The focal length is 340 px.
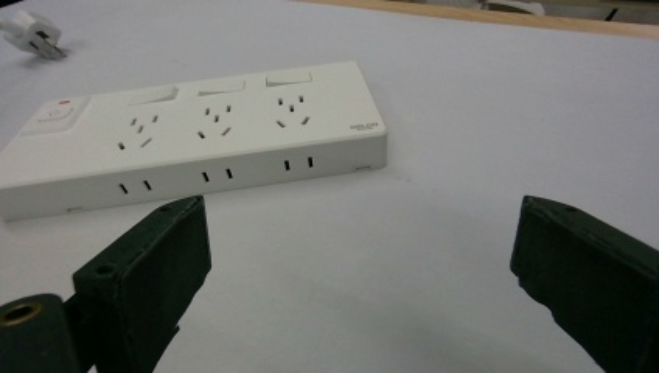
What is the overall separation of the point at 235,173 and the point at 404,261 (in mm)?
98

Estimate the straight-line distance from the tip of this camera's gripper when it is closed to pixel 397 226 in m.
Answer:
0.056

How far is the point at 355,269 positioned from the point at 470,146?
10.7 centimetres

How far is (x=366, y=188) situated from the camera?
180 mm

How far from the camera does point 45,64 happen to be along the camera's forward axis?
32.8cm

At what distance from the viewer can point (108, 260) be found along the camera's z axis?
0.062 meters

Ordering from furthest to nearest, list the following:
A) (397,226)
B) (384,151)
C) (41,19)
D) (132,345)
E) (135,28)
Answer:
(135,28)
(41,19)
(384,151)
(397,226)
(132,345)

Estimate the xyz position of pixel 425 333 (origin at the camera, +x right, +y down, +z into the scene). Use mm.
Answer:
(36, 55, 125)

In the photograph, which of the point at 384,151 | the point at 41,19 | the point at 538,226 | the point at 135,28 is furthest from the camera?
the point at 135,28

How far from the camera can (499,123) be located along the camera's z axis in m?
0.213

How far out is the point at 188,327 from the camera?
13.3 centimetres

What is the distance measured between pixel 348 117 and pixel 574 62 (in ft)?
0.664

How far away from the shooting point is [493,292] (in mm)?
134

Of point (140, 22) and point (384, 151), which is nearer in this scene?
point (384, 151)

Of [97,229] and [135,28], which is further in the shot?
[135,28]

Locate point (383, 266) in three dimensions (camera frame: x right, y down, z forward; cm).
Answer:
(2.3, 3.5, 14.7)

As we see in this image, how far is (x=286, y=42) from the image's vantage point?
0.322 metres

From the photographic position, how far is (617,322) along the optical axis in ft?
0.212

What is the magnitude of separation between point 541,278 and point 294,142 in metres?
0.125

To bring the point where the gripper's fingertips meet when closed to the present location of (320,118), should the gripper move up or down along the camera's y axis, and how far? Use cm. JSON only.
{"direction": "up", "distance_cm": 4.4}

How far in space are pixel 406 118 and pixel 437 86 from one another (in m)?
0.049

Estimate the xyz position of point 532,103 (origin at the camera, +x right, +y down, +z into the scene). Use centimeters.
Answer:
(13.6, -5.6, 22.5)

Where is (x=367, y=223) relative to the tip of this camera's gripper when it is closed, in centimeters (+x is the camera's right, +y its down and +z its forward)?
(1.0, 1.1, 5.1)

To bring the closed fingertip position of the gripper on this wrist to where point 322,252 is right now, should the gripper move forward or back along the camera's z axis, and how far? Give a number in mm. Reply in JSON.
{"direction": "forward", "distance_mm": 41}

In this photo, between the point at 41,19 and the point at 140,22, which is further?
the point at 140,22

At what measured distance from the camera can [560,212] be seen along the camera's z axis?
0.079 m

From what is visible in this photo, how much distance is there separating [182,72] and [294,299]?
241mm
